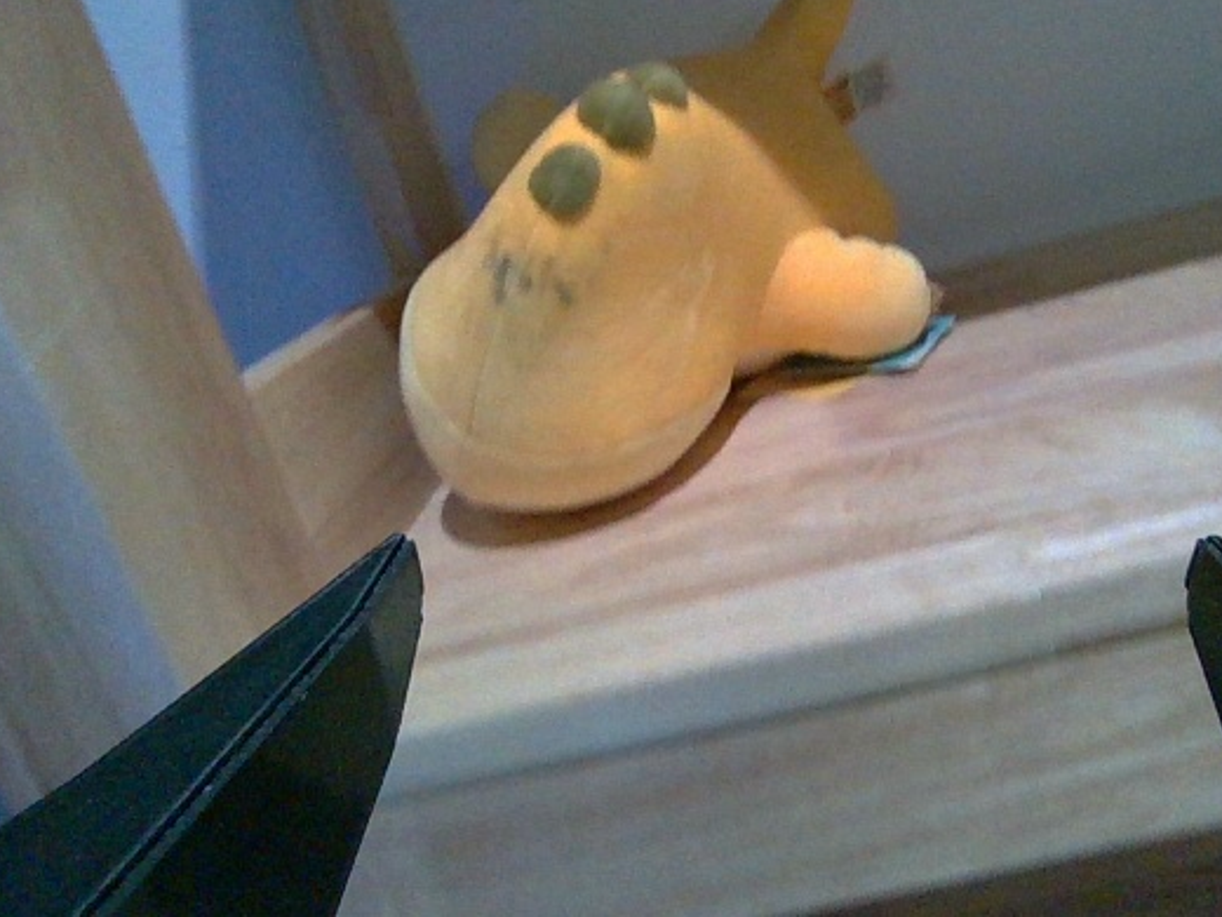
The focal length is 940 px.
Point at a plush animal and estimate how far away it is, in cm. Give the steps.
Pixel: (652, 297)
Endpoints: (583, 92), (726, 399)
Apparent size = √((726 - 583)² + (399 - 92)²) = 339 px
True size ≈ 10.4 cm
Depth = focal length · true size / apparent size = 940 · 10.4 / 339 = 28.8 cm
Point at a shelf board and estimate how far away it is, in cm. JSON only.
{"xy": [1098, 471], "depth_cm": 23.6}
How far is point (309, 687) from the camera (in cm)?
7.8
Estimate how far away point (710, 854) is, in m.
0.212
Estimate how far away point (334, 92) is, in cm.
41.9
